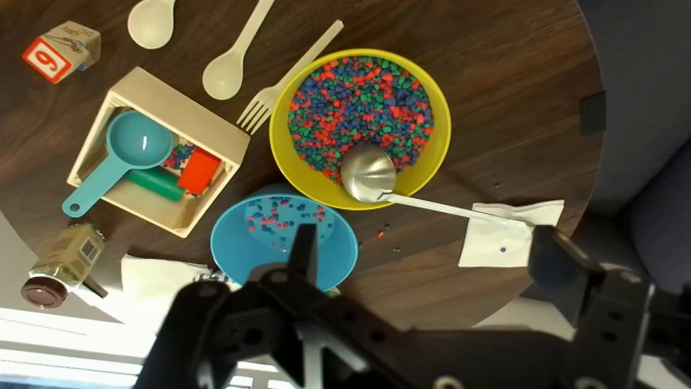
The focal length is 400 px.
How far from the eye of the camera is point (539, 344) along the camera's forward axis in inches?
3.59

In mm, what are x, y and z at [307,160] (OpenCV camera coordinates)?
(-44, -39, 423)

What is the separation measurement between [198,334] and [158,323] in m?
0.664

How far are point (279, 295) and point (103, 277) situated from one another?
608 mm

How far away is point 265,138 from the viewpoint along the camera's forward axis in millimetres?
449

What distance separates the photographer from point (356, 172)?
406 mm

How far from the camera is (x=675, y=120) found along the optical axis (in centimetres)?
113.6

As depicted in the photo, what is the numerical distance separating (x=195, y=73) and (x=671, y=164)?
1402mm

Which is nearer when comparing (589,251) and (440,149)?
(440,149)

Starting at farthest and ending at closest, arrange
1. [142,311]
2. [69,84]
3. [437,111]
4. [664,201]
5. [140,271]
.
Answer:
[664,201]
[142,311]
[140,271]
[69,84]
[437,111]

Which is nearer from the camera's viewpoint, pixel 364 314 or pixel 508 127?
pixel 364 314

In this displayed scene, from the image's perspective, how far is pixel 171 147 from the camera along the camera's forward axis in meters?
0.415

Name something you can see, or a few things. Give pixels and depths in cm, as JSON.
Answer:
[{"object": "ladle", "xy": [432, 205], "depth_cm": 47.0}, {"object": "blue bowl", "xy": [233, 243], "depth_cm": 49.5}]

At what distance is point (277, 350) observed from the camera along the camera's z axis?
0.115 metres

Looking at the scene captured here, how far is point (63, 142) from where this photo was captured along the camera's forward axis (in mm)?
451

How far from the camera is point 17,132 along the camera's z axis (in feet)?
1.452

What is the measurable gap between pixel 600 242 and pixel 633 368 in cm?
145.0

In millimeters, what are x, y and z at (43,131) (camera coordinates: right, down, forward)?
(-340, -73, 442)
